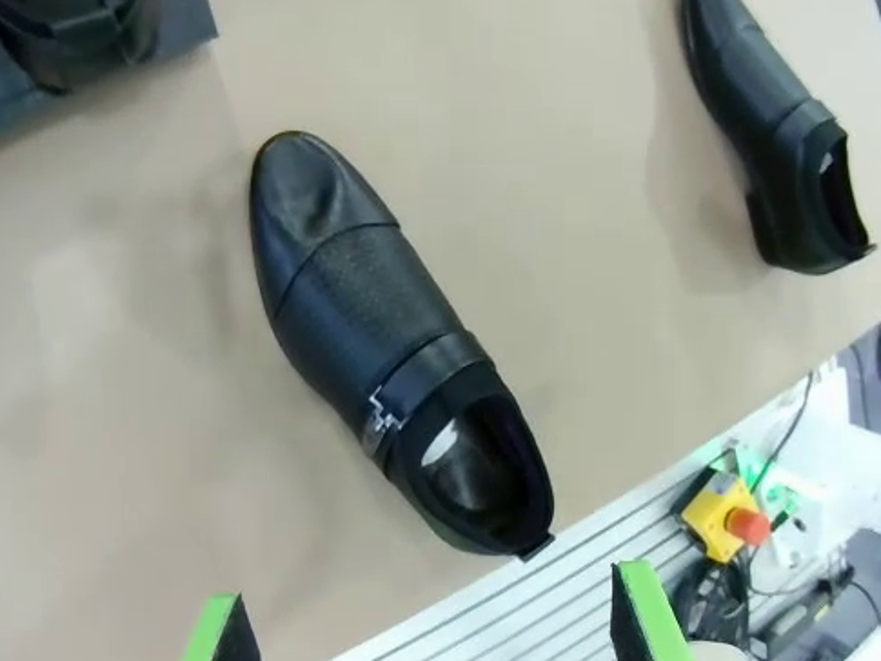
Q1. Where should a text box go to avoid covering the glossy black leather dress shoe located at column 789, row 142, right or left?
A1. left

Q2. If you rotated this photo by 180 degrees, would the textured black shoe located at column 366, row 324 be the higher of the two, compared with the glossy black leather dress shoe located at column 789, row 142?
A2. yes

Q3. To shift the view from the glossy black leather dress shoe located at column 789, row 142 toward the textured black shoe located at column 366, row 324, should the camera pan right or left?
A3. left

